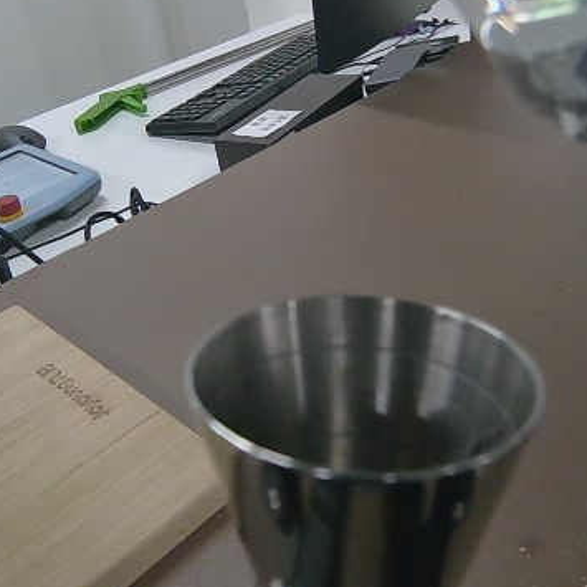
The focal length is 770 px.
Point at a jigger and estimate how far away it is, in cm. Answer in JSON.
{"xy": [367, 424], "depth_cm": 16.6}
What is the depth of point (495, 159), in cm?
65.0
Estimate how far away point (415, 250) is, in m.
0.541
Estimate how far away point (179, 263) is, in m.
0.577
